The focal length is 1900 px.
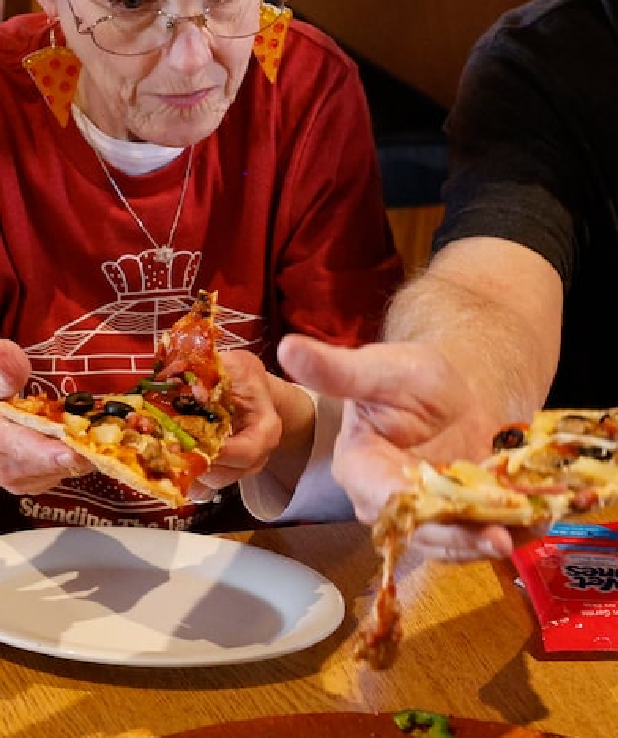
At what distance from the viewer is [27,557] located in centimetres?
167

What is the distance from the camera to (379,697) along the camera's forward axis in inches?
57.3

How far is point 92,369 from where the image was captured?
201 centimetres

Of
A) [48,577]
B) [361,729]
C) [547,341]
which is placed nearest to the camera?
[361,729]

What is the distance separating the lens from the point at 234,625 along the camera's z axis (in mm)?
1584

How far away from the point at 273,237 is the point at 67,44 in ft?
1.01

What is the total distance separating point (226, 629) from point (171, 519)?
0.50 metres

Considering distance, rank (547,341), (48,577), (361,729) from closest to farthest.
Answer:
(361,729)
(48,577)
(547,341)

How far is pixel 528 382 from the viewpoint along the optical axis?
1.84 metres

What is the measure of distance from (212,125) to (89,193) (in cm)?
16

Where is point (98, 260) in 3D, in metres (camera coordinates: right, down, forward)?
(-0.22, -0.11, 2.04)

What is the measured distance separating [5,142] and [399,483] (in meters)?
0.80

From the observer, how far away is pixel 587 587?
1.58 meters

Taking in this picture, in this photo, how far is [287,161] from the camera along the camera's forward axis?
212 cm

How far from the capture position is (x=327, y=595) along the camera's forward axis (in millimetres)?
1587

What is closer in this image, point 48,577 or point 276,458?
point 48,577

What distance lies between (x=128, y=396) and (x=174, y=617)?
278mm

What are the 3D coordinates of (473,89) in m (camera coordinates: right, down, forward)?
(0.19, -0.33, 2.20)

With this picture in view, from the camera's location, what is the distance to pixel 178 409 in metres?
1.77

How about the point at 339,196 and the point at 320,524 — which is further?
the point at 339,196

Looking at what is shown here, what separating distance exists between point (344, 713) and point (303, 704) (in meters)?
0.06

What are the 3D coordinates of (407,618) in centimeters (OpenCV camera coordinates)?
(8, 21, 157)

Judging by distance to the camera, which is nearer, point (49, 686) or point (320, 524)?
point (49, 686)
